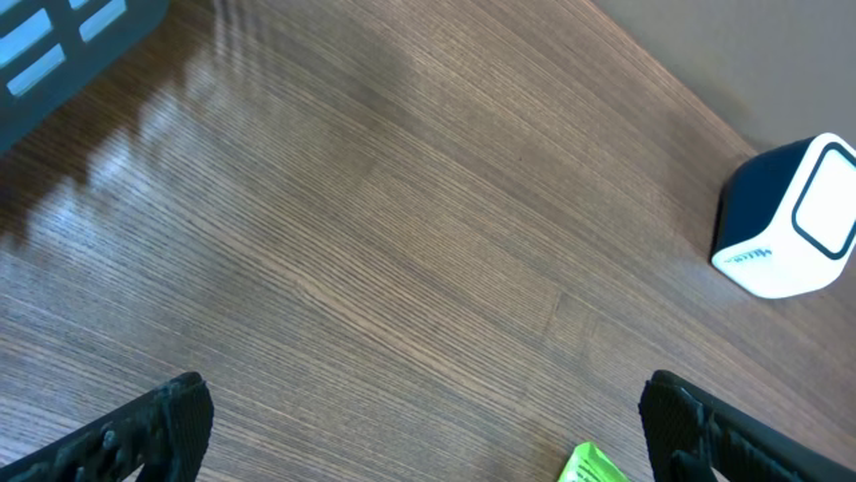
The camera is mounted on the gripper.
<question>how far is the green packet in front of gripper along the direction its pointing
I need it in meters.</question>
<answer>Still 0.114 metres.</answer>
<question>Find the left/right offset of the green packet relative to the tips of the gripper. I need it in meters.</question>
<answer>My estimate is 0.103 metres to the right.</answer>
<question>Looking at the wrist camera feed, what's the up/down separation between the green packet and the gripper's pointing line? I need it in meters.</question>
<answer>I'd say 0.171 metres down.</answer>
